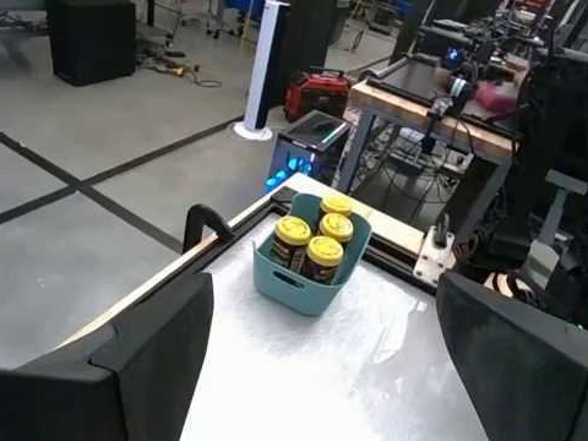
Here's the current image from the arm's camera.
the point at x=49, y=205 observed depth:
189 centimetres
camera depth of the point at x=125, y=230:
187 centimetres
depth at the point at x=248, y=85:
386 centimetres
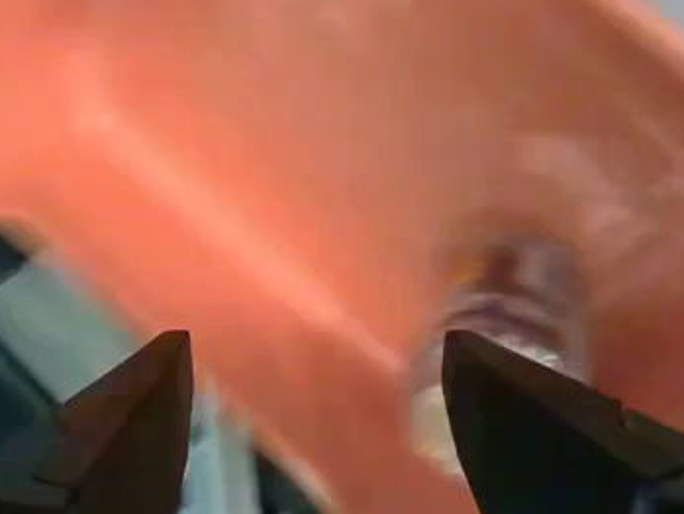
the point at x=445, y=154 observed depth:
18 centimetres
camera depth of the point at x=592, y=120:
17 centimetres
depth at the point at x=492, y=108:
17 centimetres
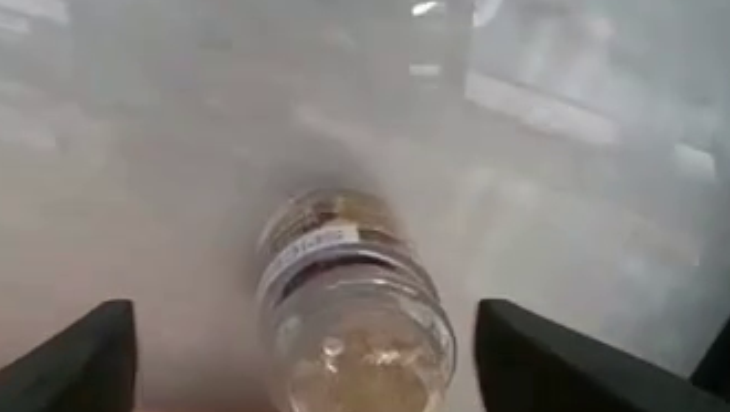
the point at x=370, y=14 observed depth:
17 centimetres
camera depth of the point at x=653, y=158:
20 centimetres
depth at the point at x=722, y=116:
20 centimetres
